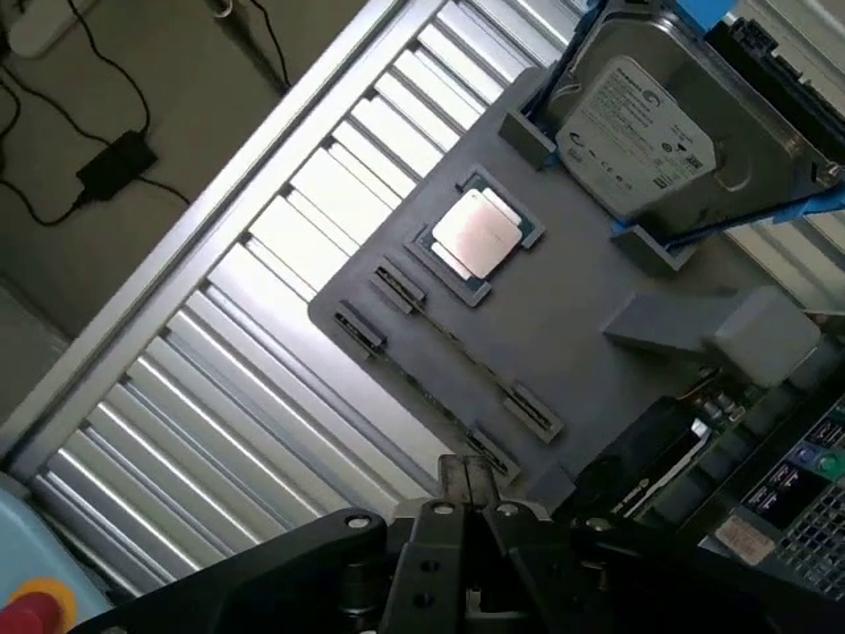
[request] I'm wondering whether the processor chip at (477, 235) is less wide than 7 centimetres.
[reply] yes
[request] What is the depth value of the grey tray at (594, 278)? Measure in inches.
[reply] 12.4 inches
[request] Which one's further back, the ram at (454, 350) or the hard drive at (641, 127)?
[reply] the ram
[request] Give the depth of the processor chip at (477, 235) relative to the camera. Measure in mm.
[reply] 303 millimetres
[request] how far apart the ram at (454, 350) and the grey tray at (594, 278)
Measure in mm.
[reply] 96 millimetres
